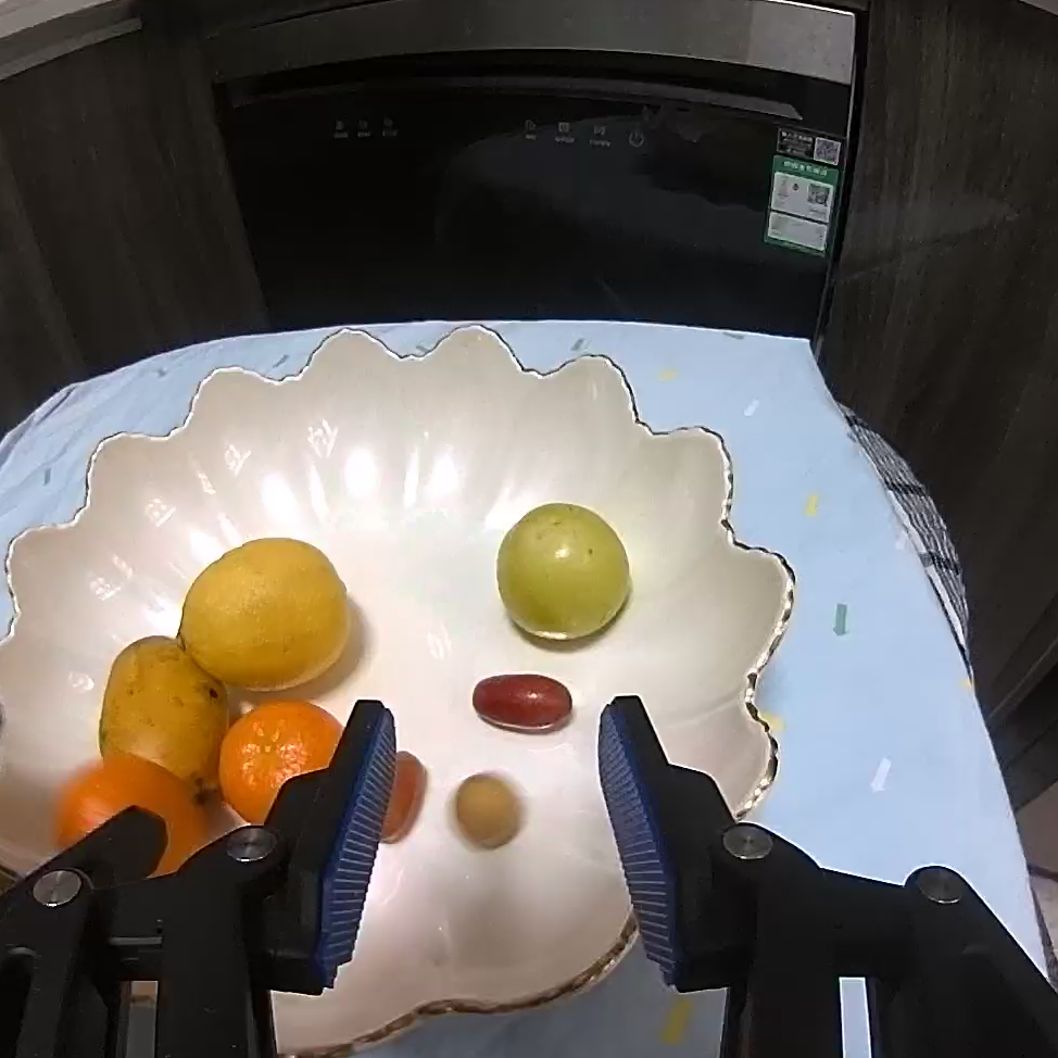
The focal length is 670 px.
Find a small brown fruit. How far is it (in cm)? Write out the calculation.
Pixel: (487, 809)
Edges: (453, 811), (524, 811)
Size in the image = 524 - 453 = 71 px
Physical size ≈ 2.2 cm
Depth = focal length × physical size / size in the image = 670 × 2.2 / 71 = 20.8 cm
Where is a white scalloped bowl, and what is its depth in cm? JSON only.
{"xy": [704, 500], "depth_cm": 22.3}
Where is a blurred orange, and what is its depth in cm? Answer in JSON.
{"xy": [102, 785], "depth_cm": 14.7}
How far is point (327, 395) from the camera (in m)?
0.296
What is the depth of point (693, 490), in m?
0.227
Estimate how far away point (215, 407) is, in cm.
28.6
